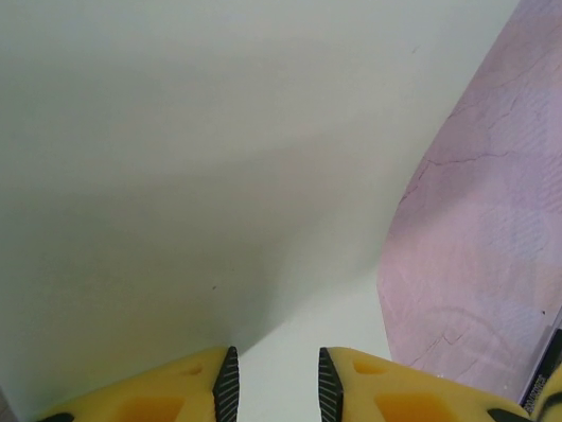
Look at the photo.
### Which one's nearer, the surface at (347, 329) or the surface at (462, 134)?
surface at (347, 329)

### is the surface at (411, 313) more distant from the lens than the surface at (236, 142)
yes

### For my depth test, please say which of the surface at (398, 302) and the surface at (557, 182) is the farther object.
surface at (557, 182)

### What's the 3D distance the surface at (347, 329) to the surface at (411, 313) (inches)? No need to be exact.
2

